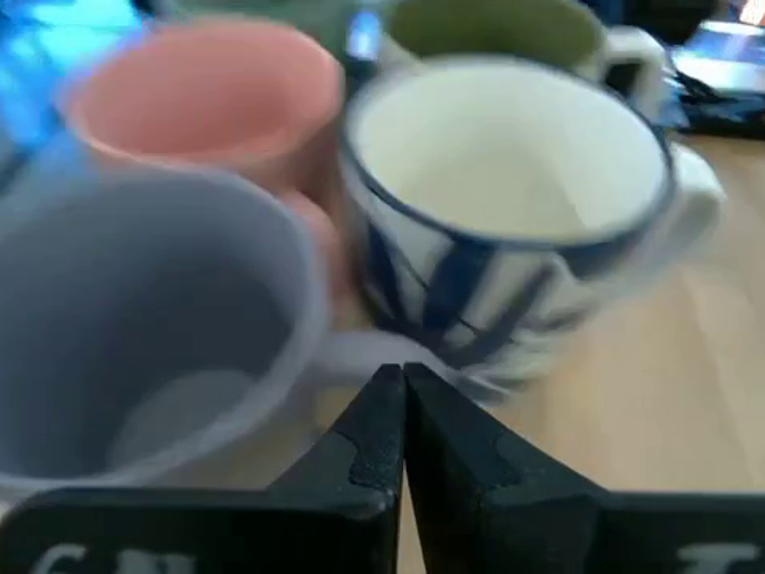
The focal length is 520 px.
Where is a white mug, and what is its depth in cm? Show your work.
Position in the image: (563, 182)
Opposite edges: (399, 74), (597, 308)
Span in pixels = √((597 - 399)² + (308 - 74)²) = 307 px
Actual span ≈ 8.9 cm
Depth = focal length · actual span / span in pixels = 520 · 8.9 / 307 = 15.1 cm
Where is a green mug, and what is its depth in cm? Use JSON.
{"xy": [545, 31], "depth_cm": 23.6}
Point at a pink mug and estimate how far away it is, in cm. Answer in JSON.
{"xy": [215, 94], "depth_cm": 19.7}
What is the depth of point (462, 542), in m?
0.065
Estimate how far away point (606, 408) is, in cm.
36.0
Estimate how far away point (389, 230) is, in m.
0.129
